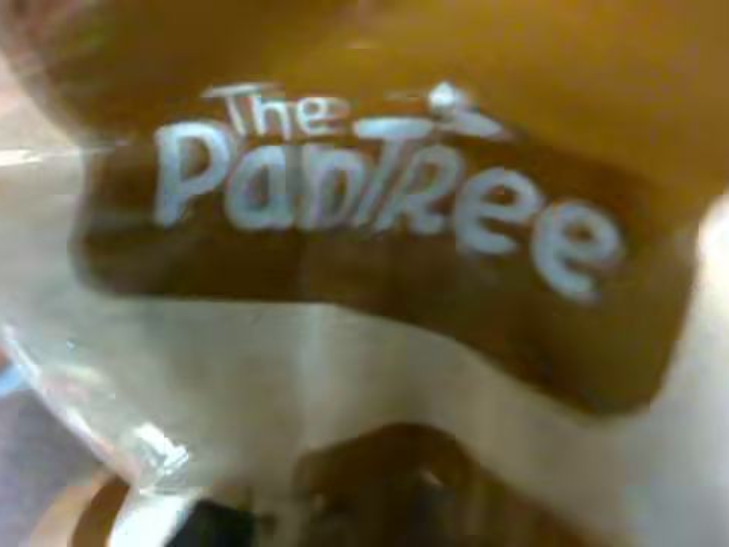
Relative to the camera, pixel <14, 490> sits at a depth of 10.8 centimeters.
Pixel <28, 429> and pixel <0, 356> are 1.7 centimeters apart.
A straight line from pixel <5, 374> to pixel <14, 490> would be 2.8 centimeters long.
